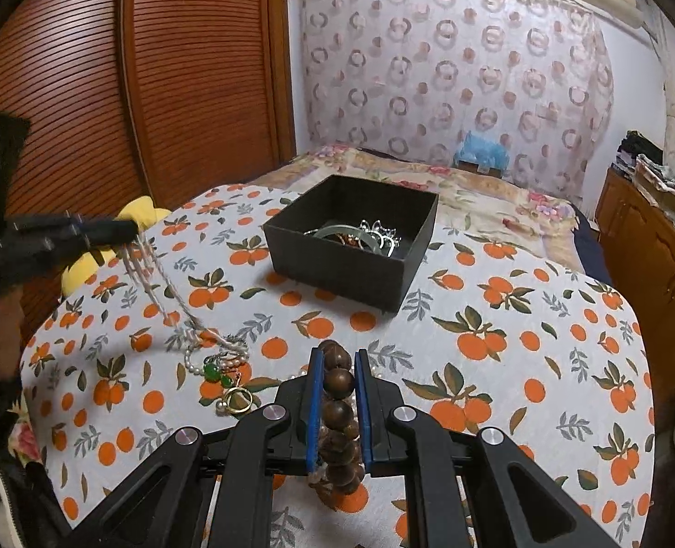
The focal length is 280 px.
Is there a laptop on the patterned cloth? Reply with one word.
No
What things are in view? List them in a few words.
Black box, beaded jewelry, fruit-print cloth, robot grippers, bed, curtain, wooden furniture
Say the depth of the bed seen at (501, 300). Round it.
24cm
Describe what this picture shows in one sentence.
A gripper holds a string of brown beads over a surface covered with an orange-and-leaf print cloth, with other jewelry and an open black box nearby in a bedroom.
